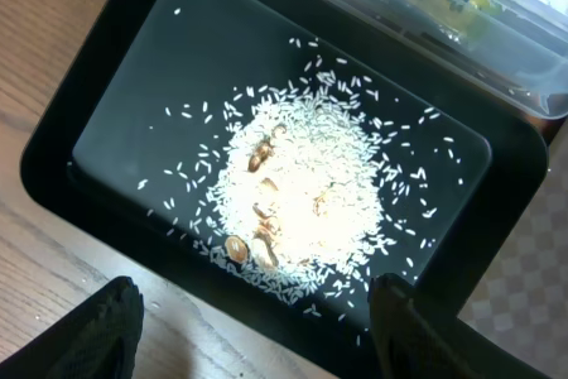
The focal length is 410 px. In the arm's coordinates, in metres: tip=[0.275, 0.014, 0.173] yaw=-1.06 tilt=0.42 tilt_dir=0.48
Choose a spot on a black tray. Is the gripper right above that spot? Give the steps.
Black tray: at (109, 140)
Where the gripper would land: (244, 193)
Gap right in the picture ≈ -0.092 m
Gap up in the picture ≈ 0.033 m
Picture right, in the arm's axes = (cos(yaw), sin(yaw)) = (cos(-1.06), sin(-1.06)) = (0.489, -0.872)
Picture up, in the arm's axes = (-sin(yaw), cos(yaw)) = (0.872, 0.489)
Move = gap right × picture right + gap up × picture up = -0.092 × (0.489, -0.872) + 0.033 × (0.872, 0.489) = (-0.016, 0.096) m
Target = tip + move = (0.275, 0.014) + (-0.016, 0.096) = (0.259, 0.110) m
Length of the move = √((-0.016)² + 0.096²) = 0.097 m
Lined up (within 0.02 m)? 0.097 ≥ 0.02, so no
